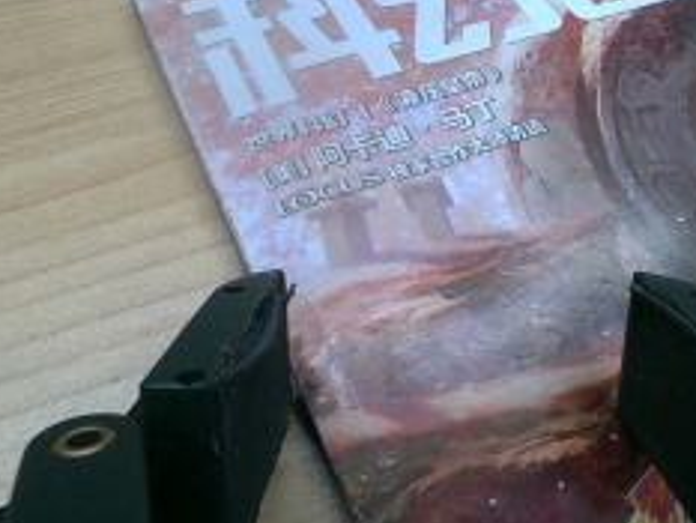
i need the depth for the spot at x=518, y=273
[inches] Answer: Around 4.0 in
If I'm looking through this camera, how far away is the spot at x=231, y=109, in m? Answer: Around 0.143 m
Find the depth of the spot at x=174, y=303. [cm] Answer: Around 12.0 cm
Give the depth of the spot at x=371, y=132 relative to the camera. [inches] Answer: Around 5.1 in
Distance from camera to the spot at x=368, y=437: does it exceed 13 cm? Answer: No
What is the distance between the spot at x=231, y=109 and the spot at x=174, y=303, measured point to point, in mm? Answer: Around 47 mm
